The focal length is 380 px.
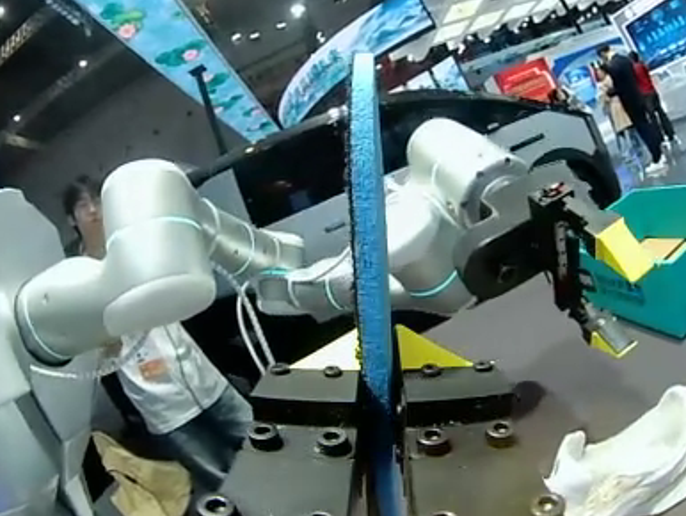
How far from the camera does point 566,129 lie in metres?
2.559

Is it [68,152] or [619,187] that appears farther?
[68,152]

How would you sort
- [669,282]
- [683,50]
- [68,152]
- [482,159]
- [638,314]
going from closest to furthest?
[482,159]
[669,282]
[638,314]
[683,50]
[68,152]

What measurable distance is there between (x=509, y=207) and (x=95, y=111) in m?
7.995

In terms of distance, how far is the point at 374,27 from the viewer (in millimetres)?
6176

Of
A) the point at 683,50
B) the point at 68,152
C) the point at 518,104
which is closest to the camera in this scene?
the point at 518,104

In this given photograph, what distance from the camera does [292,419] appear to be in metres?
0.086

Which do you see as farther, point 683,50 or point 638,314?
point 683,50

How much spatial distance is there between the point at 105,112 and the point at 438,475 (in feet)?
26.219

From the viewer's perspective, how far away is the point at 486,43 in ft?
21.764

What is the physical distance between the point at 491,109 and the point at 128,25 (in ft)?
18.921

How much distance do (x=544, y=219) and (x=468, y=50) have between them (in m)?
8.042

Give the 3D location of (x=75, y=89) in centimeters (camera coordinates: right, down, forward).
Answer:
(-505.9, -275.7, 516.0)

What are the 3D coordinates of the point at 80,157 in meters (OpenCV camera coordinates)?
(-5.187, -1.667, 5.895)

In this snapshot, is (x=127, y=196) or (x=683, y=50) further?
(x=683, y=50)

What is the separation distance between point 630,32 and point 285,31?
7.058 meters

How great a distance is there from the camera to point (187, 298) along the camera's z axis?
1.328 feet

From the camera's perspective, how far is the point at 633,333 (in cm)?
49.8

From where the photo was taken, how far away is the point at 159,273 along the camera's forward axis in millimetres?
382

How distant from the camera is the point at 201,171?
2779 millimetres

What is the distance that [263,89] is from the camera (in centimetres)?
678.8

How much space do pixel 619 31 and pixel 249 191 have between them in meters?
7.869

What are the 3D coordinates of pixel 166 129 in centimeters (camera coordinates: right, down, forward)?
(-337.0, -225.4, 622.2)
